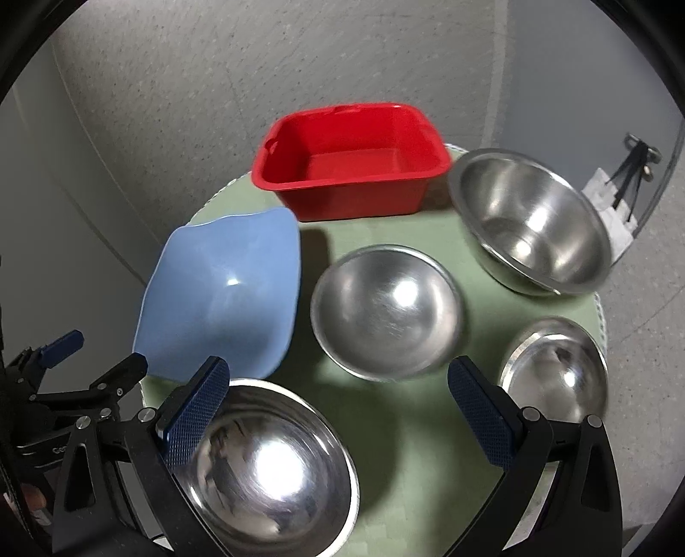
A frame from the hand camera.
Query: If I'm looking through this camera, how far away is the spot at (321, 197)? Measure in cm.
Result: I'd estimate 27.1 cm.
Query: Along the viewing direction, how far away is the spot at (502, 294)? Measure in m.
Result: Roughly 0.236 m.
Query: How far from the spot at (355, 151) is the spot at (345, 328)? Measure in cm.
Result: About 30.7 cm, straight-line.
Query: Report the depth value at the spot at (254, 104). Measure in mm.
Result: About 816 mm.
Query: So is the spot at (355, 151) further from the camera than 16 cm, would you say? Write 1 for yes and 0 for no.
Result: 1
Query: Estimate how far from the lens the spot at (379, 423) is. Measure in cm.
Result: It's roughly 19.2 cm from the lens.
